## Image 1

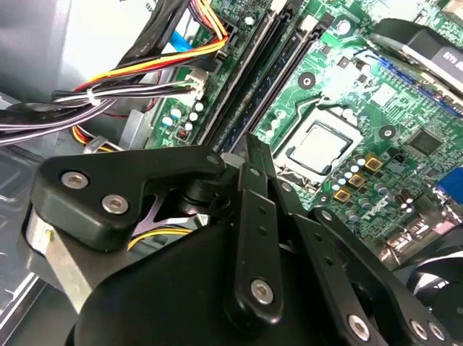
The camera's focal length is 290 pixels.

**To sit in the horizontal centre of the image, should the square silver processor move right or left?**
left

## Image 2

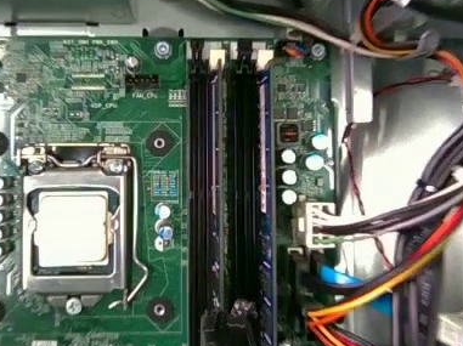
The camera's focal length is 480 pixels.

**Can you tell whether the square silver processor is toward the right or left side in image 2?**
left

